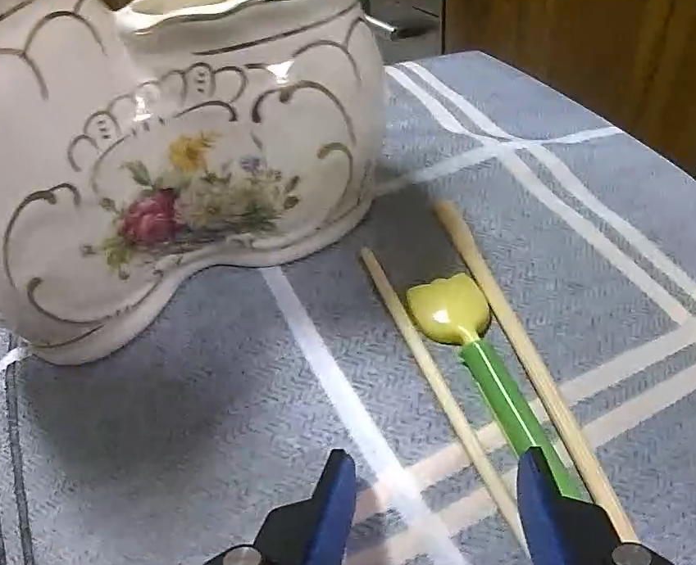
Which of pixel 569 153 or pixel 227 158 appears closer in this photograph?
pixel 227 158

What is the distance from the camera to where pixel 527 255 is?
0.570 feet

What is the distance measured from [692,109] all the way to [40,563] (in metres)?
0.487

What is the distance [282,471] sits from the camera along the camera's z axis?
0.130 meters

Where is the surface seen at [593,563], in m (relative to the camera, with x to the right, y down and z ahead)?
(0.040, 0.047, 0.067)

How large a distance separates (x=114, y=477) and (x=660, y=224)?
0.723ft

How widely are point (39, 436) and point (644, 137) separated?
1.584 feet

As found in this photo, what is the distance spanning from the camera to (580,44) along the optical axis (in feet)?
1.346

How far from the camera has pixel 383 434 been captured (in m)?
0.134

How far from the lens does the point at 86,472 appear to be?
136mm

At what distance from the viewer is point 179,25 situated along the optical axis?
116 millimetres

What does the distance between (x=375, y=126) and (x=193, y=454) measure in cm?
11.7

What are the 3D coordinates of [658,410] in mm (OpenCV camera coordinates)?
(91, 36, 124)

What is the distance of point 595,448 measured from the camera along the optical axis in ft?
0.394

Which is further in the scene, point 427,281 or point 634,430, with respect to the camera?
point 427,281

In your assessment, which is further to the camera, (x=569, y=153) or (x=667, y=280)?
(x=569, y=153)

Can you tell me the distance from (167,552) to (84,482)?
39 mm

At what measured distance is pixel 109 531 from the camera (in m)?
0.122

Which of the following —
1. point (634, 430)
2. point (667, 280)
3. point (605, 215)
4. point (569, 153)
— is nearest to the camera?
point (634, 430)

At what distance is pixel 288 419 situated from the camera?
0.141 metres

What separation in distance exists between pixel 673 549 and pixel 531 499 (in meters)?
0.049

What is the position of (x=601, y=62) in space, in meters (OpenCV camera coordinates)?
(0.225, -0.214, 0.397)

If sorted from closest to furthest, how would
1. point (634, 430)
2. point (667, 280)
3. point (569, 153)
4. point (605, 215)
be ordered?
point (634, 430), point (667, 280), point (605, 215), point (569, 153)
